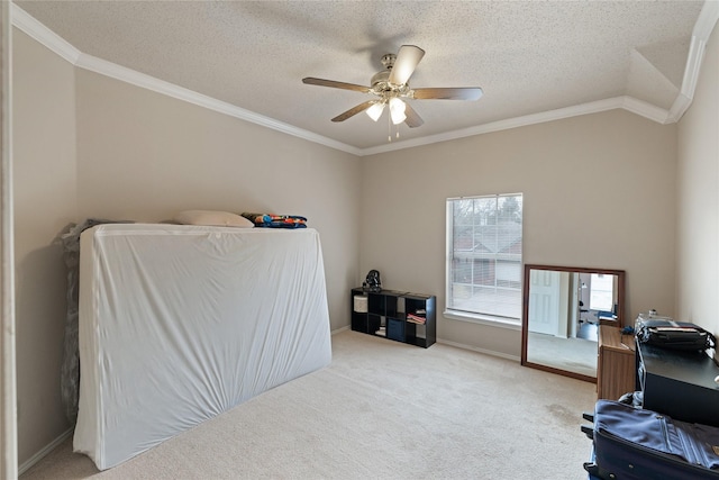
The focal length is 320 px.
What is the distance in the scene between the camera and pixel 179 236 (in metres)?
2.35

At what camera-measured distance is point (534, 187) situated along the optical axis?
3410mm

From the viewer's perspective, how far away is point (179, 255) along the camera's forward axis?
2.32 meters

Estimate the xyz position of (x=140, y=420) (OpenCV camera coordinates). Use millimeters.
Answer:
(-1429, 1183, 2061)

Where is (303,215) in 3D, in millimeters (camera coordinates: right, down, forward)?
(-712, -317, 4035)

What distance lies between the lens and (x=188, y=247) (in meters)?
2.38

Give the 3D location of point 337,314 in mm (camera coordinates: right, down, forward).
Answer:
(-313, 1058, 4496)

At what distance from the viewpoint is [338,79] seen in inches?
102

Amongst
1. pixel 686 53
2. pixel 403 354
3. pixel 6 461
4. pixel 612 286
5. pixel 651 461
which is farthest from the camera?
pixel 403 354

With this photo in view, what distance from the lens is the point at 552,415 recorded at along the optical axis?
2.50 meters

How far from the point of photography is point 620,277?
2938 mm

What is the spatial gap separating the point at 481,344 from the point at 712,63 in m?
3.07

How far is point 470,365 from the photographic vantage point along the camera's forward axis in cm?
340

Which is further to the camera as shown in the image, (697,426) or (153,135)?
(153,135)

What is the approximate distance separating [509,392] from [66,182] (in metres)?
3.89

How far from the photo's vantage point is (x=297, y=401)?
2.68 metres

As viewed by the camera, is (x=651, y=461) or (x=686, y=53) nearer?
(x=651, y=461)

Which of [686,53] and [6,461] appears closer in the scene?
[6,461]

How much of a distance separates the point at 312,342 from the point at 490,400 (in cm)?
174

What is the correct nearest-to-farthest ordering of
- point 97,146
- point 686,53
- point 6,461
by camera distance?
point 6,461 < point 686,53 < point 97,146

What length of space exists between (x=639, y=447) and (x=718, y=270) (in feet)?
3.66

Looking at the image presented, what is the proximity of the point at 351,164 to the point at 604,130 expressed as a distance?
3.00m

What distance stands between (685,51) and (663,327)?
1734mm
